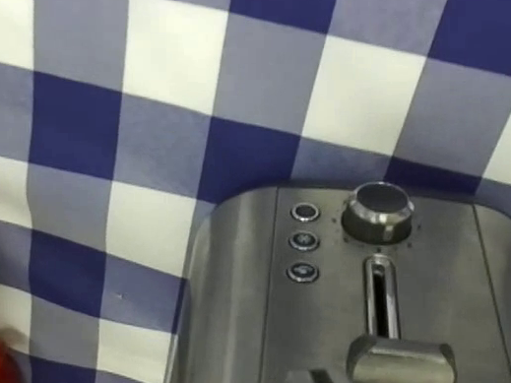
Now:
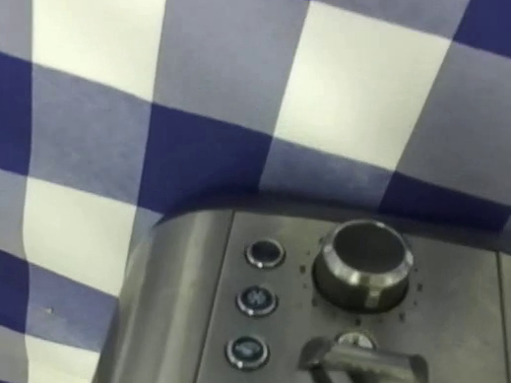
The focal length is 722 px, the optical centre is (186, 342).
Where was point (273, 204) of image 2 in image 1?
[305, 183]
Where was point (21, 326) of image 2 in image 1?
[96, 311]
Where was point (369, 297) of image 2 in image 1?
[386, 232]
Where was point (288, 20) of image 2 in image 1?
[311, 50]
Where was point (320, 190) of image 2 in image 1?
[337, 175]
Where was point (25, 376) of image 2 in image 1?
[94, 359]
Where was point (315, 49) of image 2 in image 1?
[331, 70]
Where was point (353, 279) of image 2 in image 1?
[373, 218]
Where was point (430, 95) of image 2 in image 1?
[414, 96]
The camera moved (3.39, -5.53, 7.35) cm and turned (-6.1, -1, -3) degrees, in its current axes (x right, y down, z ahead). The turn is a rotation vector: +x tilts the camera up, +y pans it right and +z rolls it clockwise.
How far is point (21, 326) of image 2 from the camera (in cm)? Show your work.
Match in image 1: (96, 311)
Lens distortion: small
Corrected for the turn = (96, 311) rotated by (6.1, 1, 3) degrees = (112, 229)
Parallax in y = 229 − 326 = -97 px
Pixels from centre = 229 − 342 = -113 px
Depth = (focal length × move down − pixels from centre × move ahead) / parallax = (722 × (-5.53) − (-113) × 7.35) / (-97) = (-3992.66 − (-830.55)) / (-97) = -3162.11 / (-97) = 32.6 cm
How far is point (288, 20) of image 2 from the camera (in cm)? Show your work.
Match in image 1: (311, 50)
Lens distortion: small
Corrected for the turn = (311, 50) rotated by (6.1, 1, 3) degrees = (349, -37)
Parallax in x = 349 − 288 = 61 px
Pixels from centre = 349 − 186 = 163 px
Depth = (focal length × move right − pixels from centre × move ahead) / parallax = (722 × 3.39 − 163 × 7.35) / 61 = (2447.58 − 1198.05) / 61 = 1249.53 / 61 = 20.5 cm
